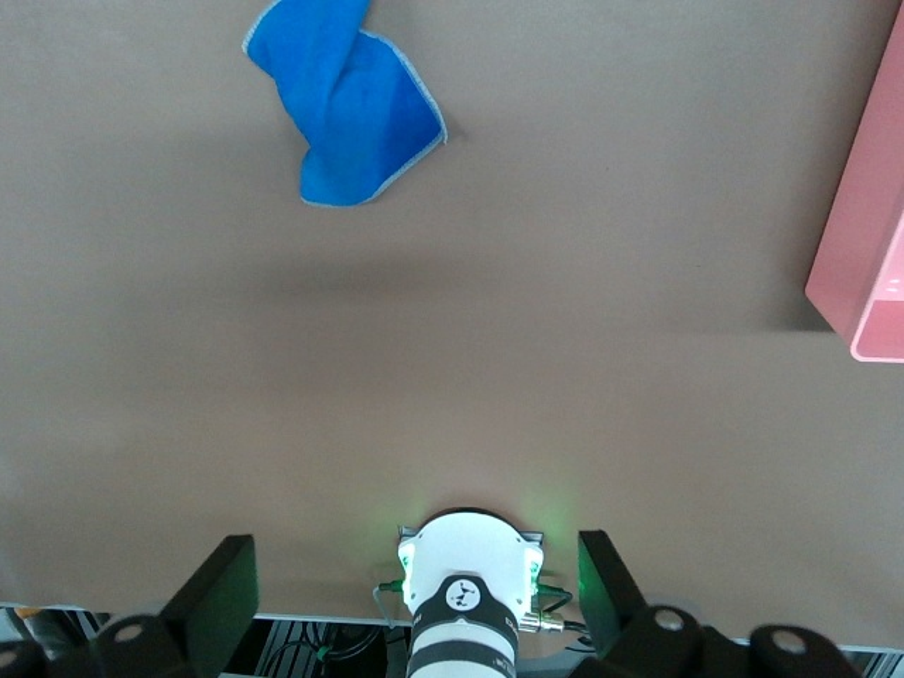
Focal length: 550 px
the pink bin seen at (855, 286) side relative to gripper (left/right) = Right
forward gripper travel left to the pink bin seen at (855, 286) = 27.3 centimetres
